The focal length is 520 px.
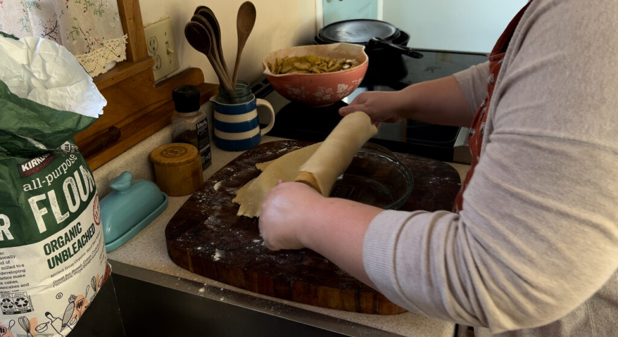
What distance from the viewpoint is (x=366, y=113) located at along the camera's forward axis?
1069mm

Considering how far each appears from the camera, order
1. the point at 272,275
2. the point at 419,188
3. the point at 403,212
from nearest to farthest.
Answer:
the point at 403,212 < the point at 272,275 < the point at 419,188

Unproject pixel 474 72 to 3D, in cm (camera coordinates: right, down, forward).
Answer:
(33, -19, 102)

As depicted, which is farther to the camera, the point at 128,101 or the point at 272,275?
the point at 128,101

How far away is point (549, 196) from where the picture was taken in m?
0.46

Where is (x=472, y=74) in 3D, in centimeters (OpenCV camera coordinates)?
(32, -19, 102)

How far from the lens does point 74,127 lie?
59 centimetres

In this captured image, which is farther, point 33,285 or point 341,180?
point 341,180

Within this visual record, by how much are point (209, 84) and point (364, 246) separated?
0.77 meters

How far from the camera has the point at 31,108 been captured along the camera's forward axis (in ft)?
1.84

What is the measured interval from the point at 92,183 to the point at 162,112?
16.7 inches

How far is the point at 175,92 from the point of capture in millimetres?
1022

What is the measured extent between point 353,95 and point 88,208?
94 centimetres

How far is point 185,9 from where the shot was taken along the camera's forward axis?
1.16 metres

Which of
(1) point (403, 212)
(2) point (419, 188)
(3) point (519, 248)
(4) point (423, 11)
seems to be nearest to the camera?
(3) point (519, 248)

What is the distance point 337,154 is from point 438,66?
2.98 feet

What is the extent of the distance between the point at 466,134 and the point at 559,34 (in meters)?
0.74

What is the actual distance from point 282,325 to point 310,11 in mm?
1346

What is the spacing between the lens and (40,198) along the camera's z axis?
1.97 feet

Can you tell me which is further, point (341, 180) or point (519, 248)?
point (341, 180)

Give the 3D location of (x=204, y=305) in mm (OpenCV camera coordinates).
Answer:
(-162, 212, 803)

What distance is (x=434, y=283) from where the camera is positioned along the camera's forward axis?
0.55m

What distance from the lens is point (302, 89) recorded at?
1.28 metres
